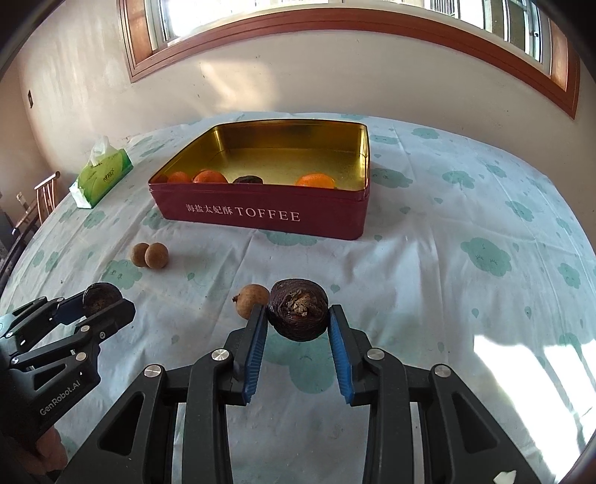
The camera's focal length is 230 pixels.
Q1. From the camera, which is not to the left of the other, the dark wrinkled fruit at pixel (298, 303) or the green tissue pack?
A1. the dark wrinkled fruit

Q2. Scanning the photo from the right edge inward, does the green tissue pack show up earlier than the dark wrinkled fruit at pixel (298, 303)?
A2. no

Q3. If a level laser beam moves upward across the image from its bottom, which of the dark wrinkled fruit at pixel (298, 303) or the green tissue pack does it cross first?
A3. the dark wrinkled fruit

